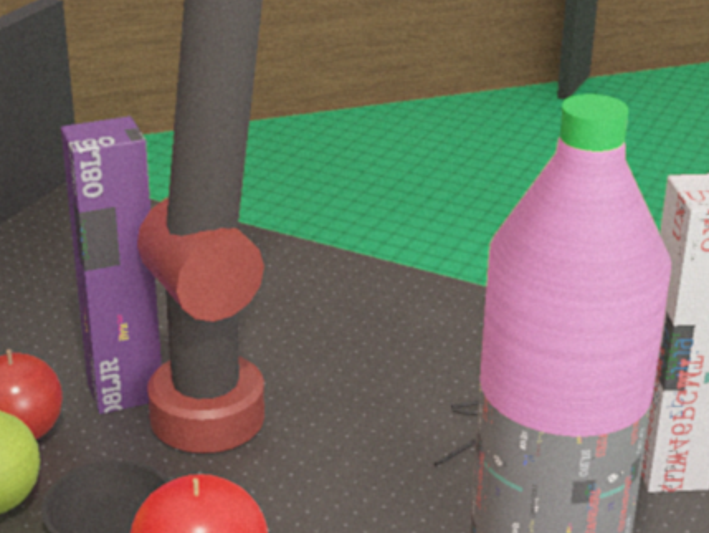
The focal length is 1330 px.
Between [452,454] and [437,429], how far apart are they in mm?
32

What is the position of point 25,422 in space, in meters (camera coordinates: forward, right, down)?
(0.868, -0.215, 0.102)

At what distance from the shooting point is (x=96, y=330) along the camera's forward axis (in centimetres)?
89.3

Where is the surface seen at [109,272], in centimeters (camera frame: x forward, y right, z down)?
(87.6, -16.2, 0.4)

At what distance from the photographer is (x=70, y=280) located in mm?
1083

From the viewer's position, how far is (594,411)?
65.4 cm

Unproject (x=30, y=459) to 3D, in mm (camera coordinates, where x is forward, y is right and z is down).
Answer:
(820, -200, 119)

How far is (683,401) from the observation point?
0.830 metres

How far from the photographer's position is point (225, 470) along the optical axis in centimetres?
87.6

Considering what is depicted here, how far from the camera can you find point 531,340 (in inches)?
25.28

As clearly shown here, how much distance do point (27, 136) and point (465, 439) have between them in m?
0.504

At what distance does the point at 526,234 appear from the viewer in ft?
2.085

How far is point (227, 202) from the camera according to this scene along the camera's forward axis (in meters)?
0.821

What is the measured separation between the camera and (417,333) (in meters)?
1.022
